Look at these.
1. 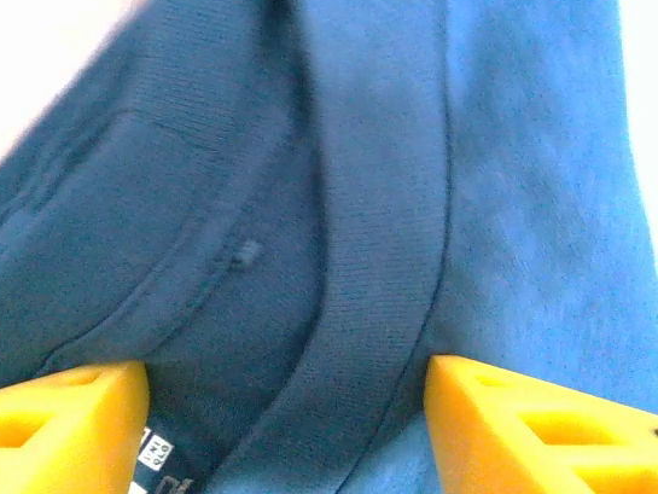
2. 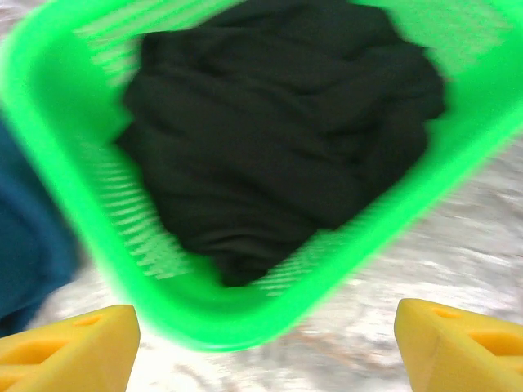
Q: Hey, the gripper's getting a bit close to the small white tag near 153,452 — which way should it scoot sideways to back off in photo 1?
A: right
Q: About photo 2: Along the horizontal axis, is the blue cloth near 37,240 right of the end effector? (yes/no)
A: No.
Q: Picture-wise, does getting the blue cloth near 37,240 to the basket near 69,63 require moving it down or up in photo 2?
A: up
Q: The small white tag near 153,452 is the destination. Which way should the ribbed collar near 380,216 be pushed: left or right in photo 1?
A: left
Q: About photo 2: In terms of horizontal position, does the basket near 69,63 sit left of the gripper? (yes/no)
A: Yes.
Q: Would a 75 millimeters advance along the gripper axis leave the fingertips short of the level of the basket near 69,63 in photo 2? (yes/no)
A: Yes.
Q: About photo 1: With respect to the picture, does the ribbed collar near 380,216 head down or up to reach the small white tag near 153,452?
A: down
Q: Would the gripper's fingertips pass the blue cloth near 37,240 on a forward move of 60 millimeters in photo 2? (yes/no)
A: No.
